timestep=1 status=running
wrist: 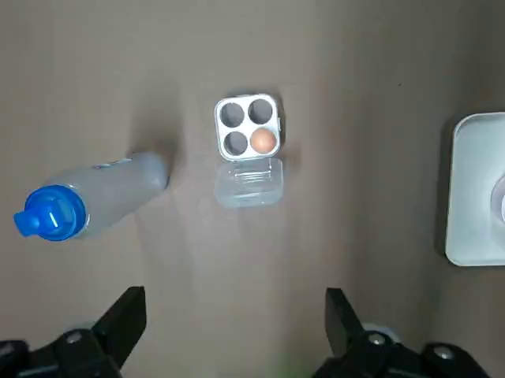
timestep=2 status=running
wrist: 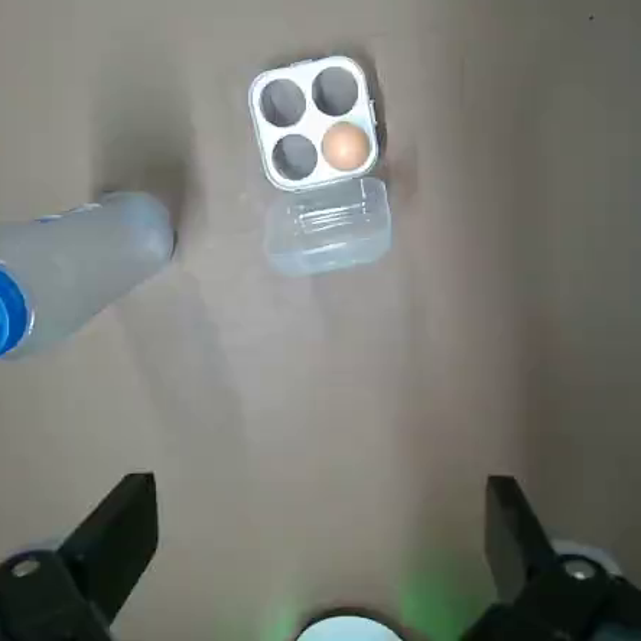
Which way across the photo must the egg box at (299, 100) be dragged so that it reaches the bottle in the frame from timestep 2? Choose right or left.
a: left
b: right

a: left

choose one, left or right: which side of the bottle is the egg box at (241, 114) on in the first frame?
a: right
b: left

a: right

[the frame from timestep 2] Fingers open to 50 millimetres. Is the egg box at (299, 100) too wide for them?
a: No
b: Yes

b: Yes

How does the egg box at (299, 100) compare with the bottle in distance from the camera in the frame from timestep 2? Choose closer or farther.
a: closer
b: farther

b: farther

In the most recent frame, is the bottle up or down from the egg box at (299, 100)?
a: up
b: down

b: down

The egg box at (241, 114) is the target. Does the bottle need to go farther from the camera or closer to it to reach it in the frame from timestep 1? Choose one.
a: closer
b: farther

b: farther

